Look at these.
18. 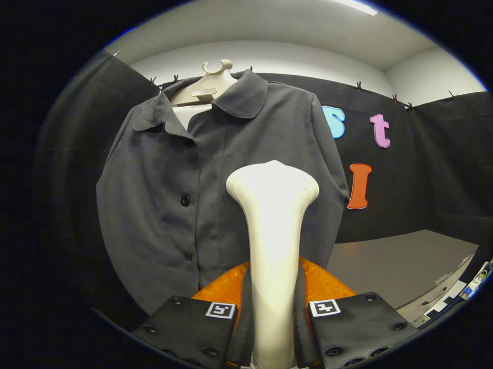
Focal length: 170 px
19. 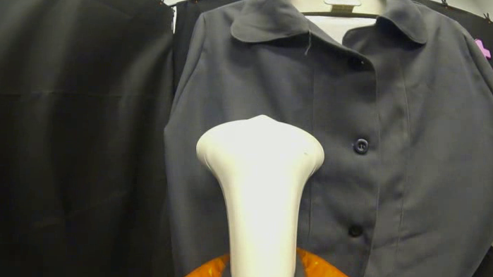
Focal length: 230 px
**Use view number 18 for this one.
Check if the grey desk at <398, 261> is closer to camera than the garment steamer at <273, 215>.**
no

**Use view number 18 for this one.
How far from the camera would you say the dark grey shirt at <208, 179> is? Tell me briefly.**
24.5 cm from the camera.

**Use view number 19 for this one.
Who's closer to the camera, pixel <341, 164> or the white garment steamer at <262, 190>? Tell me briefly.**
Looks like the white garment steamer at <262, 190>.

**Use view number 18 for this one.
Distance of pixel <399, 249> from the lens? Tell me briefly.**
28.1 cm or so.

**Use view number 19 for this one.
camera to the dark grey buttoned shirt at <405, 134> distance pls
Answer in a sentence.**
Its depth is about 20.3 cm.

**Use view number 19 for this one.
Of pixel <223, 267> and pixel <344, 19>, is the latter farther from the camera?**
yes

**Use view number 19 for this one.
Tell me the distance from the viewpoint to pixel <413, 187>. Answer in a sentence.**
Pixel <413, 187> sits about 19.4 cm away.

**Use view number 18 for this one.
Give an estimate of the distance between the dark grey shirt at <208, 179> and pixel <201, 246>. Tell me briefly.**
approx 11.7 cm

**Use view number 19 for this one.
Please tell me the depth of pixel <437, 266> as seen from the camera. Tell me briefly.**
Looks like 16.6 cm.

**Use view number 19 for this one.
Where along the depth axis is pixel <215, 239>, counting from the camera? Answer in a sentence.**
It's about 21.7 cm away.

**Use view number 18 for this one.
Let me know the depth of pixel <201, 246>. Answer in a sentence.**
It's roughly 23.5 cm from the lens.

